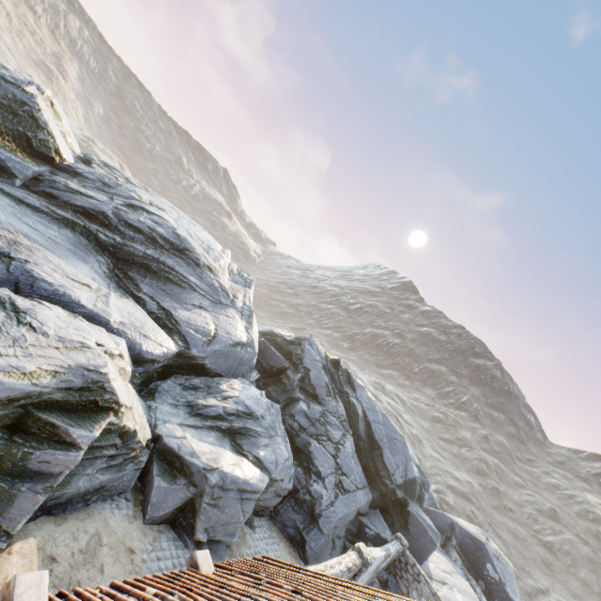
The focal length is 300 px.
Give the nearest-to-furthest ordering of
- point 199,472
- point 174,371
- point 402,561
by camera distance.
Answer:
1. point 199,472
2. point 174,371
3. point 402,561

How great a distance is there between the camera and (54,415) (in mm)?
6473

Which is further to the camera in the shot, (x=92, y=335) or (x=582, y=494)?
(x=582, y=494)

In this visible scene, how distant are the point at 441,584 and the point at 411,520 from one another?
3377mm

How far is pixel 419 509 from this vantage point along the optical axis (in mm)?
19234

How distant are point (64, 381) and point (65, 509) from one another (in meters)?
3.72

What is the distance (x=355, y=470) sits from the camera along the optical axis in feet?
55.1

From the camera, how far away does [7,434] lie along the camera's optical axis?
602 centimetres

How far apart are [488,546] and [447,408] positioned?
58.6 metres

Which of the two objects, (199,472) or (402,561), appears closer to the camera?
(199,472)

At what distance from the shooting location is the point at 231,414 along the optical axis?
13.0m

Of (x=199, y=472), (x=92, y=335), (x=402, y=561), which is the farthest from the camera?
(x=402, y=561)

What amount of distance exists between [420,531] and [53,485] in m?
18.6

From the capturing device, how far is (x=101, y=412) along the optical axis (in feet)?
25.0

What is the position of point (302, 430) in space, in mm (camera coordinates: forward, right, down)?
(16516, 129, 7148)

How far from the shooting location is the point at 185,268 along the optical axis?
53.4 ft

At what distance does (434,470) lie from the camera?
140 feet

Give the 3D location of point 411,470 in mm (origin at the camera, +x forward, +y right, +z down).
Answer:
(19781, 7325, 11220)

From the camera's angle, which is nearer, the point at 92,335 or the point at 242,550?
the point at 92,335

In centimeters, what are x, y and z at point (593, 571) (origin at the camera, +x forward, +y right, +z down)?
(4522, 4416, 4077)

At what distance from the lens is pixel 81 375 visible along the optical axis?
695 cm

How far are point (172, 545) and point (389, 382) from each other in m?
71.9

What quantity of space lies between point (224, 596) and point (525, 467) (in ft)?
291
